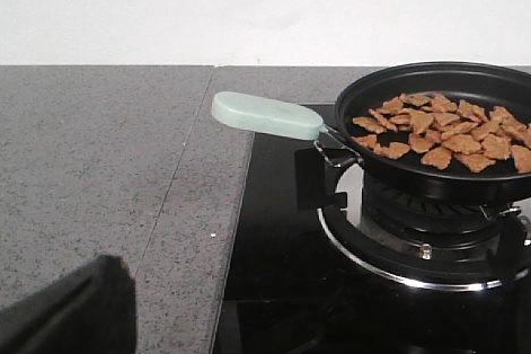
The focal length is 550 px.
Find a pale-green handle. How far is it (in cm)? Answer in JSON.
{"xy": [237, 109], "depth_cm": 30.2}
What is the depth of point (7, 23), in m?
0.607
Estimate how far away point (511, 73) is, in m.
0.422
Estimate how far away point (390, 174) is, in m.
0.322
